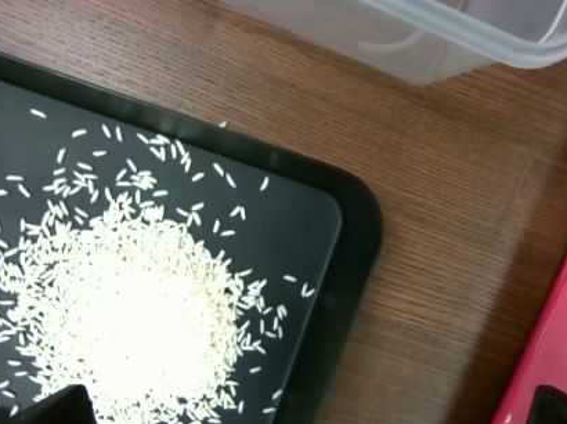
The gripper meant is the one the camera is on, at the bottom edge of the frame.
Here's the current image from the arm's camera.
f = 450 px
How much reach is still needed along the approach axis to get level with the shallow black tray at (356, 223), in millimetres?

127

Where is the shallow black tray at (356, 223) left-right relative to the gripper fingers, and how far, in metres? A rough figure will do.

right by 0.02

